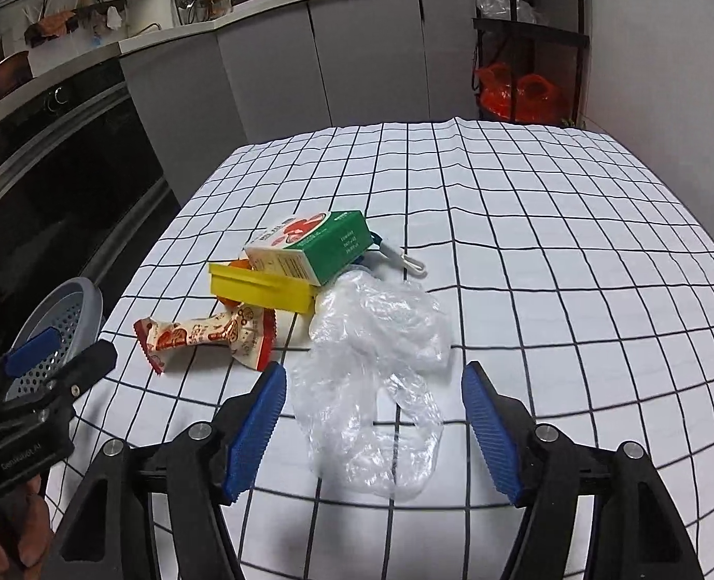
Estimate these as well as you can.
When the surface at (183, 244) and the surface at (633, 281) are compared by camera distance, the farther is the surface at (183, 244).
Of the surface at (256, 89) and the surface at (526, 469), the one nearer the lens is the surface at (526, 469).
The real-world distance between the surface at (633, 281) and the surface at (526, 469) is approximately 0.230 m.
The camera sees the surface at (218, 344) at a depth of 0.221 m.
